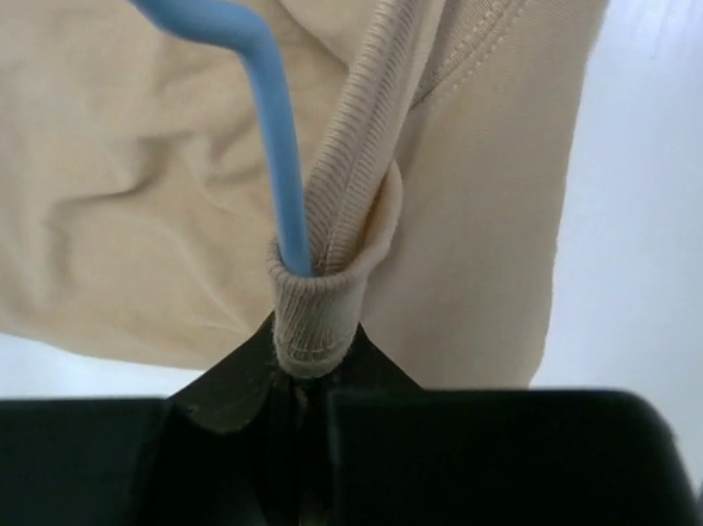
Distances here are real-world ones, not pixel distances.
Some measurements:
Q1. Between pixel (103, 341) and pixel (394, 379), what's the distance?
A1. I'd say 8.3 in.

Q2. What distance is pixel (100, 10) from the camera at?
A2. Close to 8.2 in.

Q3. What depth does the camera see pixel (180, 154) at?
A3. 8.7 in or so.

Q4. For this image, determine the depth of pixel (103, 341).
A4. 10.2 in, roughly.

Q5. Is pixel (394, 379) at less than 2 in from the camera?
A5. no

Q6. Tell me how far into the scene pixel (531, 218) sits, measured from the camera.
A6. Roughly 8.1 in.

